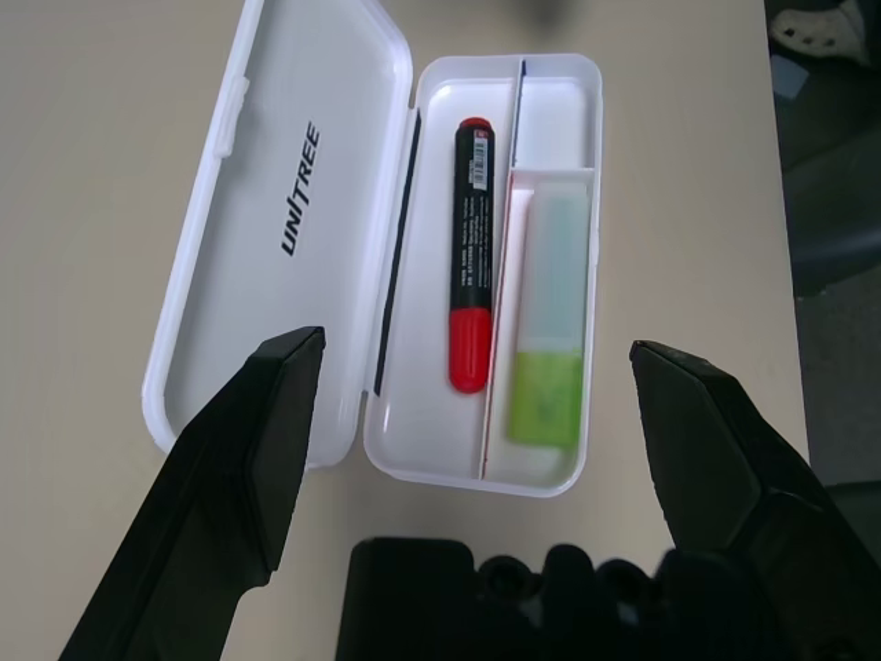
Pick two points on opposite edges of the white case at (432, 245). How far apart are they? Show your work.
True size ~ 15.6 cm
Edge pixels: (186, 215), (596, 265)
Size in the image = sqrt((596 - 186)**2 + (265 - 215)**2) = 413 px
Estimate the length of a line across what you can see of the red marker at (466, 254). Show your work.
True size ~ 1.7 cm
Edge pixels: (451, 254), (491, 255)
Size in the image = sqrt((491 - 451)**2 + (255 - 254)**2) = 40 px
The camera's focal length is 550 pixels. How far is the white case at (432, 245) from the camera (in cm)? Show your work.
Distance from the camera = focal length * true size / size in the image = 550 * 15.6 / 413 = 20.8 cm
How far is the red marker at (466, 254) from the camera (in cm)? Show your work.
Distance from the camera = focal length * true size / size in the image = 550 * 1.7 / 40 = 23.4 cm
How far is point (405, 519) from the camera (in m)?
0.213
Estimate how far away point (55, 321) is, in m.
0.270
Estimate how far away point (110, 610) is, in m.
0.061
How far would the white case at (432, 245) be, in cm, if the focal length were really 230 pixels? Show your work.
Distance from the camera = focal length * true size / size in the image = 230 * 15.6 / 413 = 8.7 cm
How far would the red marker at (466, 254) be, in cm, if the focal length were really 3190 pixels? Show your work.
Distance from the camera = focal length * true size / size in the image = 3190 * 1.7 / 40 = 135.6 cm
